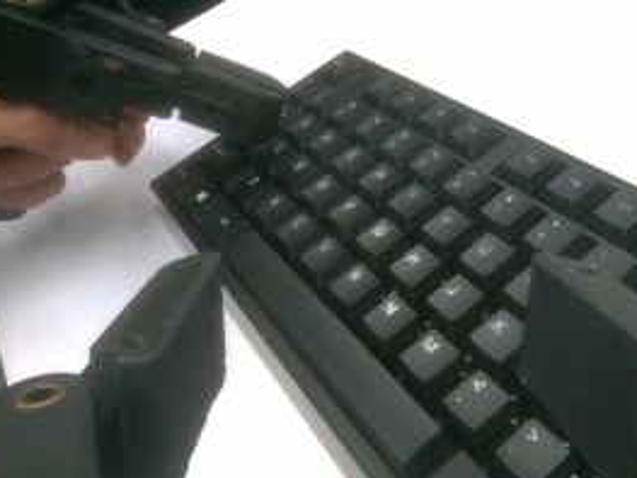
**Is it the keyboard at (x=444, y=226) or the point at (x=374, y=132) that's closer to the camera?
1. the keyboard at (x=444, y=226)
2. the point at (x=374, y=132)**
1. the keyboard at (x=444, y=226)

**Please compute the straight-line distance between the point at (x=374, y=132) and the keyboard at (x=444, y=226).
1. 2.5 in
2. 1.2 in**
1. 2.5 in

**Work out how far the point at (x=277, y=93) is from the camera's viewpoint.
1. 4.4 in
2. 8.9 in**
2. 8.9 in

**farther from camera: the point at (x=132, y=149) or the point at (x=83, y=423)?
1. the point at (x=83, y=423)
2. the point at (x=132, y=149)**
2. the point at (x=132, y=149)

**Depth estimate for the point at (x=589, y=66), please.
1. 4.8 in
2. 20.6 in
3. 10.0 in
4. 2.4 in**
3. 10.0 in

